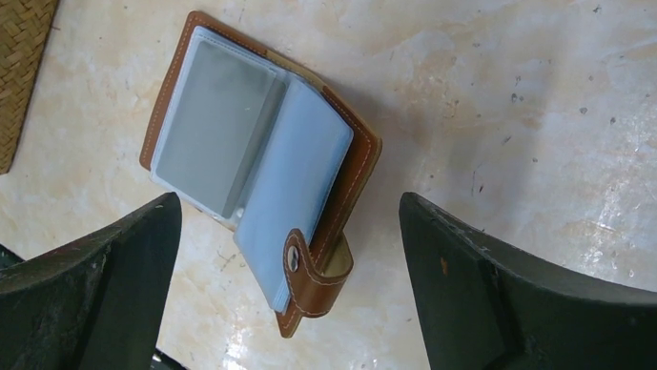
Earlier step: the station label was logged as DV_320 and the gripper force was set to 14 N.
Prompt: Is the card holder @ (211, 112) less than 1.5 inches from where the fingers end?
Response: no

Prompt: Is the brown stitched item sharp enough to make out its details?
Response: Yes, it is fairly clear, and its stitching can be seen.

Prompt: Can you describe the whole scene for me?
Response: A brown leather-like case with stitched edges, a pale blue inner panel and a clear window lies on a mottled, light-coloured surface. Two dark gripper fingers reach in from the lower left and lower right. Part of a brown woven item shows at the upper left edge.

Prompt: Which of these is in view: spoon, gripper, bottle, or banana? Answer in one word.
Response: Gripper

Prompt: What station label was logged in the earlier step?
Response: The station label was logged as DV_320.

